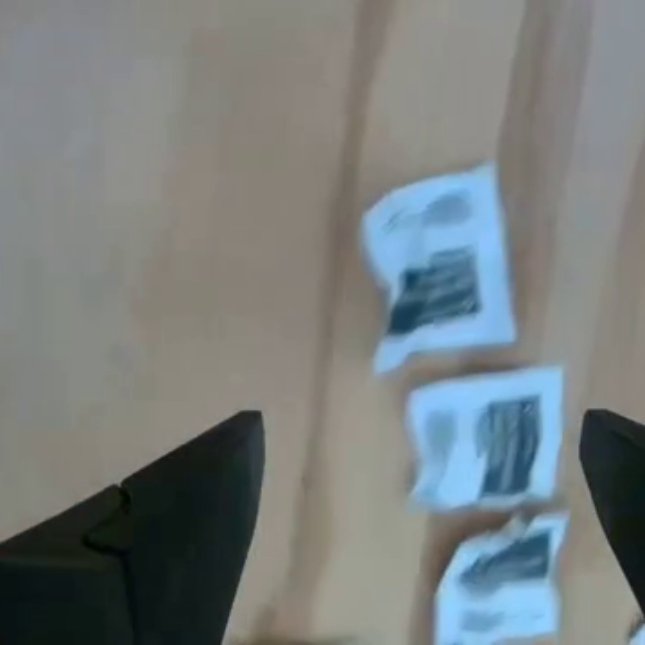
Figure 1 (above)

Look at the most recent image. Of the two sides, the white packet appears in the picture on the right.
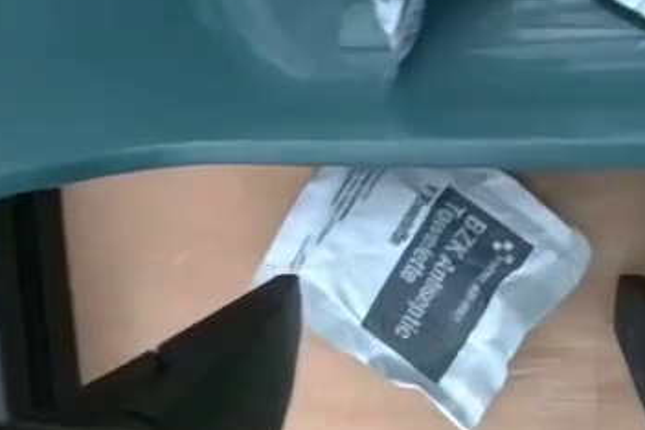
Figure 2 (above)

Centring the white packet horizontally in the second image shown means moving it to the left.
